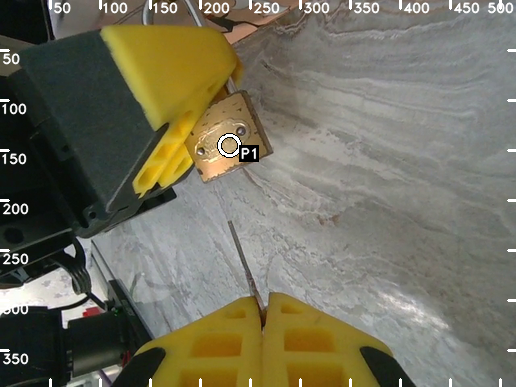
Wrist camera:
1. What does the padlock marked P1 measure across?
about 23 mm
